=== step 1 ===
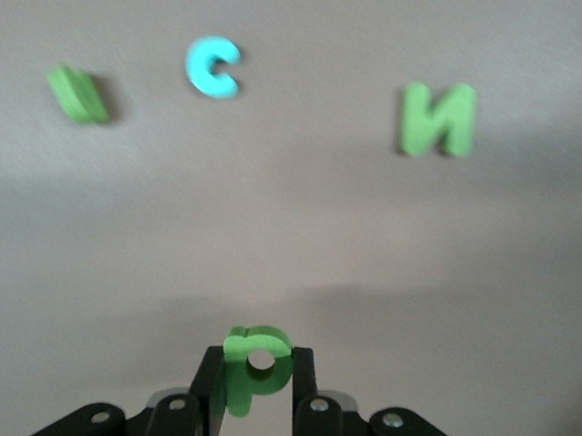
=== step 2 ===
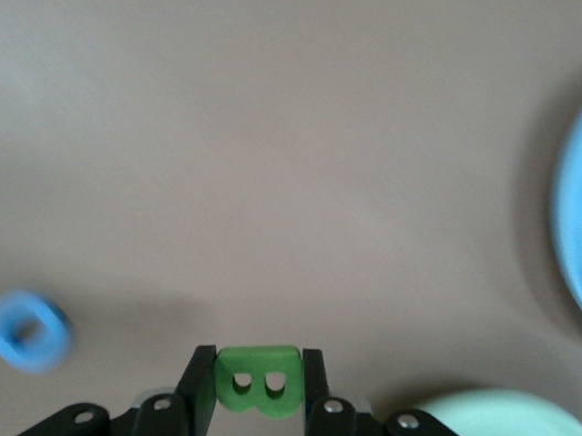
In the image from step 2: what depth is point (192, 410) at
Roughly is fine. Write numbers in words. Twelve centimetres.
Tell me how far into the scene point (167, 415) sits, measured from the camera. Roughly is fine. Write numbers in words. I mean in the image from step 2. Eleven centimetres.
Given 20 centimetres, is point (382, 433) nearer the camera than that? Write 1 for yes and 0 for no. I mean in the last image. 1
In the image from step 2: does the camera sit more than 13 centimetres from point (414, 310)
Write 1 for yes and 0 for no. 1
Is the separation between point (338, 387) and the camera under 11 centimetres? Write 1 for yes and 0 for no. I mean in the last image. 0
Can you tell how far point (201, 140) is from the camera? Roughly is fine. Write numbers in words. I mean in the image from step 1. Twenty centimetres.
